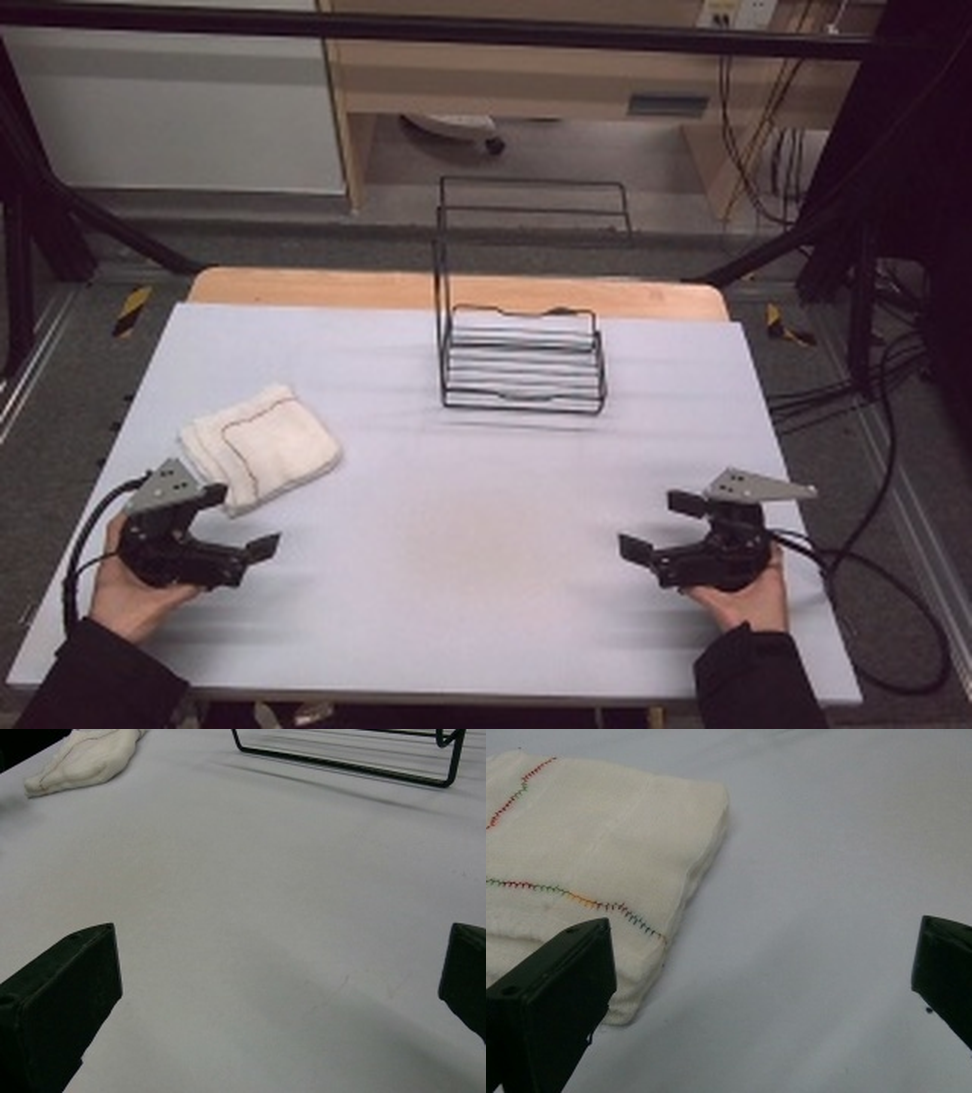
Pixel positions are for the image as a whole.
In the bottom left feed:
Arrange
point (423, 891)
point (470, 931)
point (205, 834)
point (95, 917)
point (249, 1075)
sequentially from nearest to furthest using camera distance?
point (470, 931) → point (249, 1075) → point (423, 891) → point (95, 917) → point (205, 834)

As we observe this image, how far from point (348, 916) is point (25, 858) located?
0.970ft

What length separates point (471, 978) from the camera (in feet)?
0.252

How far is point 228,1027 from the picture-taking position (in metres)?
0.143

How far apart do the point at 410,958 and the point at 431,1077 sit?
0.047 m

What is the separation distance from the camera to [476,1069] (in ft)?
0.355

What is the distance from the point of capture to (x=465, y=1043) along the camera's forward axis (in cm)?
11.4

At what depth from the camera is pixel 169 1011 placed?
157mm

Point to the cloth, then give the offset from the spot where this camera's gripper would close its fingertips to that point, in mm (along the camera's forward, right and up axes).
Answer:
(82, 758), offset (284, -203, 189)

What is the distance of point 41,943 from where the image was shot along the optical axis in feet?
0.717

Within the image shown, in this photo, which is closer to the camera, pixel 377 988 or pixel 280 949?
pixel 377 988

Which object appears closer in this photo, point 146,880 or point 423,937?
point 423,937

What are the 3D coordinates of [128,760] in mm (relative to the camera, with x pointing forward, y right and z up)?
(386, -134, 176)

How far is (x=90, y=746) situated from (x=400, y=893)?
0.426m

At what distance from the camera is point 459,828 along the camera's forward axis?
0.585 ft

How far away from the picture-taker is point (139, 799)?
31.8cm

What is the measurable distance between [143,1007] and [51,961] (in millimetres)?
100

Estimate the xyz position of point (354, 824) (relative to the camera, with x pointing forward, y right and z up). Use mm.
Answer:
(205, 70, 54)
